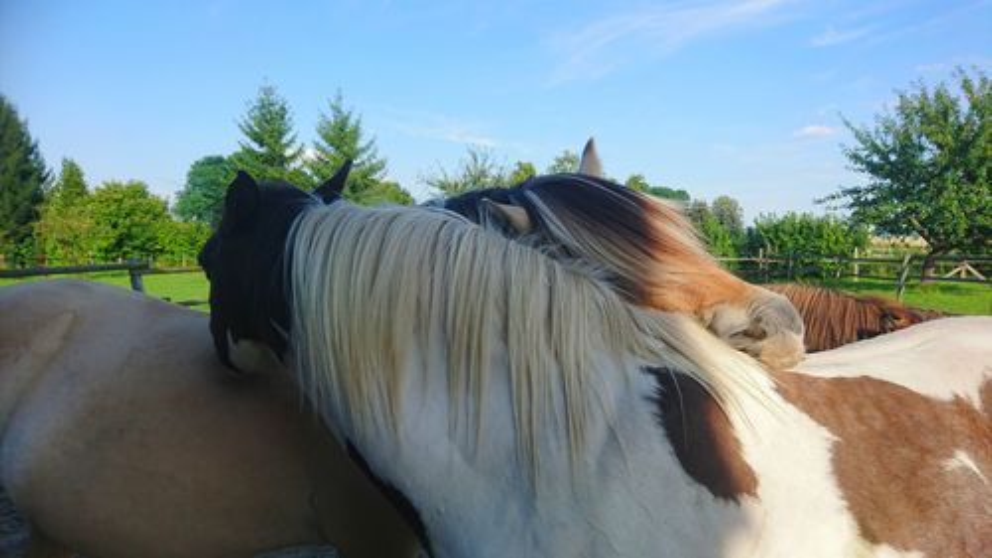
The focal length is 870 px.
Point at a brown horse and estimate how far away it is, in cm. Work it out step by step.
Location: (848, 314)
Edge pixels: (764, 286), (943, 316)
Span in the image = √((943 − 764)² + (316 − 286)²) = 181 px
True span ≈ 55.5 cm
Distance from the camera = focal length × true span ÷ span in the image = 870 × 55.5 ÷ 181 = 266.8 cm
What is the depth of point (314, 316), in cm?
166.5
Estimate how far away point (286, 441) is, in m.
2.41
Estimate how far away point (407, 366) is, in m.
1.65
